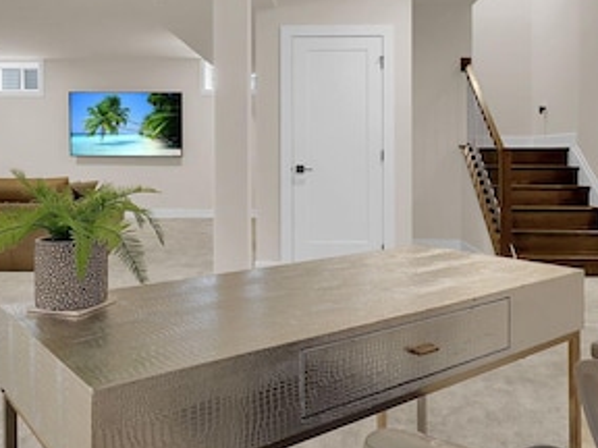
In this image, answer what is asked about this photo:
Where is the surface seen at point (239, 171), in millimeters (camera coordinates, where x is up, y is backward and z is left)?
(305, -3266, 329)

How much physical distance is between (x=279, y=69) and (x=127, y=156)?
6.20 m

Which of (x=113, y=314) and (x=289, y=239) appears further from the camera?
(x=289, y=239)

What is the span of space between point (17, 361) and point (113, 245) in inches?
10.5

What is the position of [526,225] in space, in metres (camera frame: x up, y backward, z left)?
(0.01, -5.59, -2.13)

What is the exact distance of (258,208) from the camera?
5114 millimetres

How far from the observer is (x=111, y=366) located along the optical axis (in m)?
0.93

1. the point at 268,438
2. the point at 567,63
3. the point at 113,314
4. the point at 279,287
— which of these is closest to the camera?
the point at 268,438

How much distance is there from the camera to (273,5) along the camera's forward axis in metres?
4.83

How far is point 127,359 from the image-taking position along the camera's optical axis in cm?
96

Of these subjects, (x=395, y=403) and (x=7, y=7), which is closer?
(x=395, y=403)

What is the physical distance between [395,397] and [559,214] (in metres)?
4.94

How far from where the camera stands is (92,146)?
10463mm

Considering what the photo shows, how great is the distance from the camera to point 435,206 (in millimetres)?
6431

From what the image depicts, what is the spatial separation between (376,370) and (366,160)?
399 cm

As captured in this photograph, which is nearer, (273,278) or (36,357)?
(36,357)

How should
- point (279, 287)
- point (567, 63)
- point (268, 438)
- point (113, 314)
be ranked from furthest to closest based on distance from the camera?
1. point (567, 63)
2. point (279, 287)
3. point (113, 314)
4. point (268, 438)

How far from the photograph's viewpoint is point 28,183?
1.30 metres

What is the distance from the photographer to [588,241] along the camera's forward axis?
535 cm

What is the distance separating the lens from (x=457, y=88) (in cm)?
634

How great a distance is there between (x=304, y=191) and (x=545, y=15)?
13.7 ft

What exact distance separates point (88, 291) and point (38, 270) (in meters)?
0.10

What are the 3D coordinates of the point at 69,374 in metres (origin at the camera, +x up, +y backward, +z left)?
(-0.22, -0.91, 0.34)
